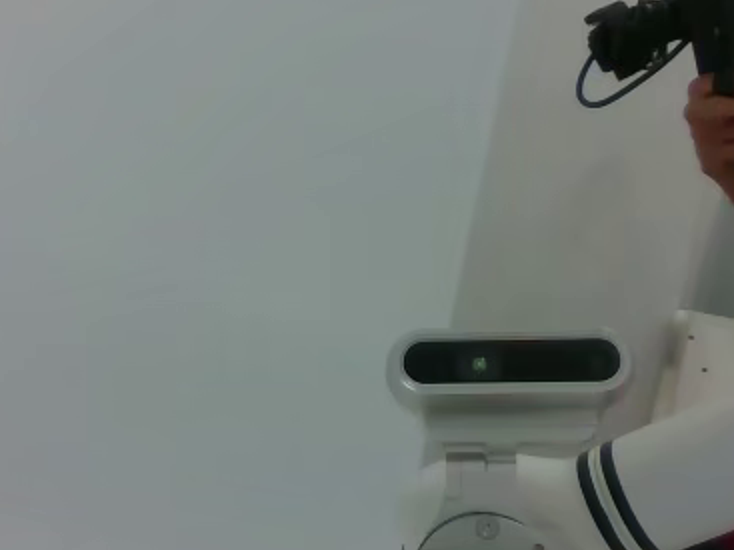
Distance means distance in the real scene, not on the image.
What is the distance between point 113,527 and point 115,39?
35.5cm

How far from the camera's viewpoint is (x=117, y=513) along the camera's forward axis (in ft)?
2.897

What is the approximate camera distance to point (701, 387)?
181.2 cm

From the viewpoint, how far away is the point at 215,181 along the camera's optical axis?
0.870 m

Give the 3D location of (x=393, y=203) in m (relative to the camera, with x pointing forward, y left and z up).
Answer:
(0.874, -0.018, 0.051)

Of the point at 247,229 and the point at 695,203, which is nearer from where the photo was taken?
the point at 247,229

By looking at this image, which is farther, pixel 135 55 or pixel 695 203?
pixel 695 203

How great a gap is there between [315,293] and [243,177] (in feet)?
0.322

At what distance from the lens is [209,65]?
2.844ft

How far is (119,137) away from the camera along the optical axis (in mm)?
868

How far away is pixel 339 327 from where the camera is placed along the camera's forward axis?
34.53 inches

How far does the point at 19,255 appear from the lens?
2.860 feet

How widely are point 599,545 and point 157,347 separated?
42.3cm

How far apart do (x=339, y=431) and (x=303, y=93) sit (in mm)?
245

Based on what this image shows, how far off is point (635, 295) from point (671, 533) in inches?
49.01

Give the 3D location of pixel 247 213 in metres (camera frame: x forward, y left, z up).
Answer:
(0.871, 0.086, 0.045)

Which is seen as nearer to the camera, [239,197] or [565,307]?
[239,197]

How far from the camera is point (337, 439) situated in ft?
2.891

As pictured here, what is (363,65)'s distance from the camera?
869 mm

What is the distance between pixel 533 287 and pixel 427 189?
89.0 cm

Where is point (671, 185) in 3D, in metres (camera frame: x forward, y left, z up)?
(1.765, -0.427, 0.126)
